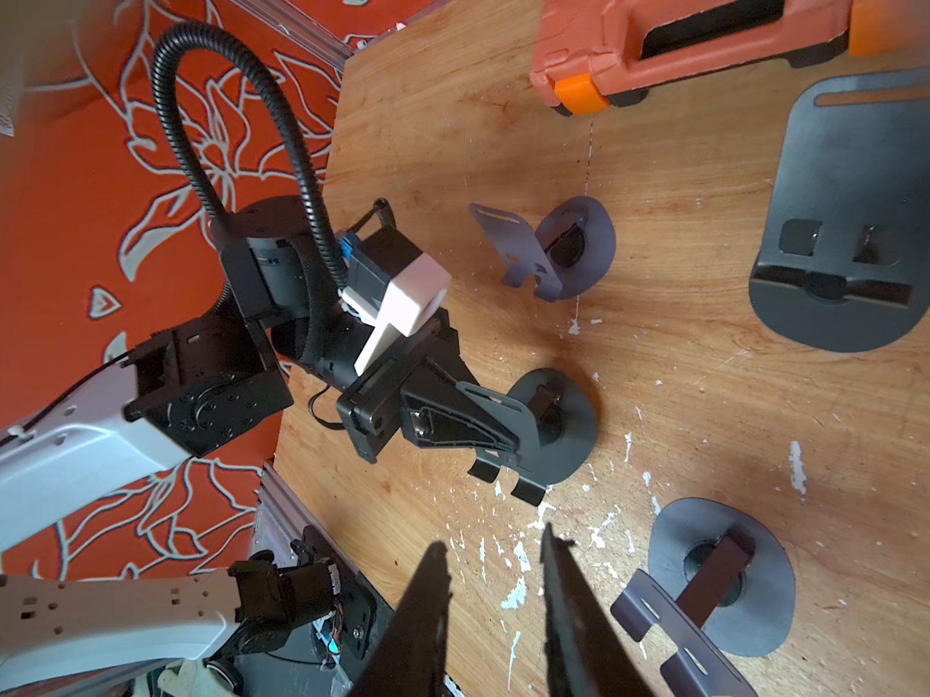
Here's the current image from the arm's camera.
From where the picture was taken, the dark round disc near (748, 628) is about 24.0 cm away.
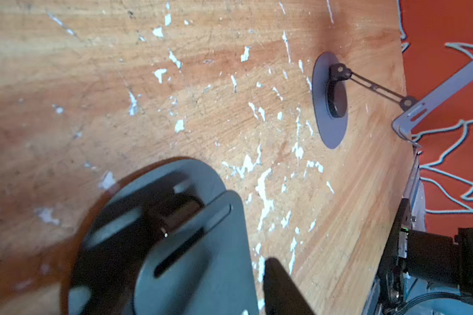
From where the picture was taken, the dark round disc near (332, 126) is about 24.8 cm away.
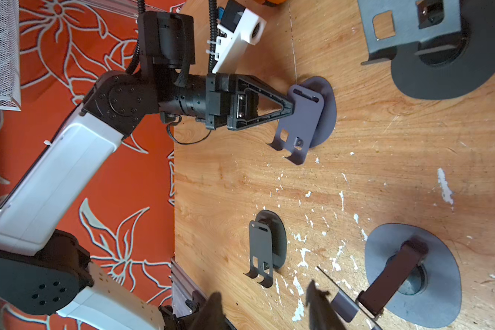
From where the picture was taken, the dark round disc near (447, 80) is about 20.3 cm away.
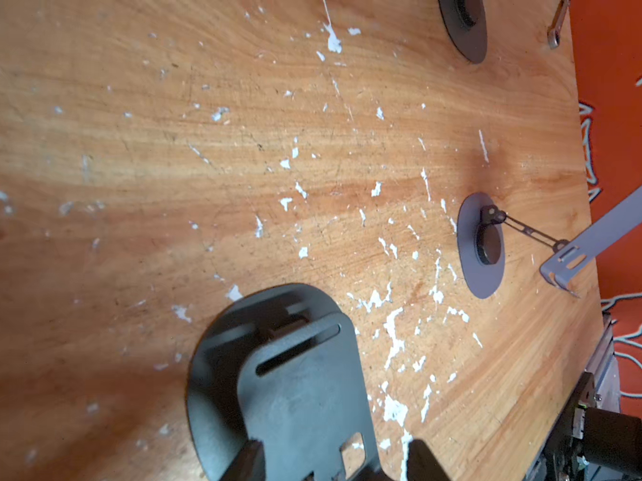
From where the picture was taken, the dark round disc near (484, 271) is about 27.2 cm away.
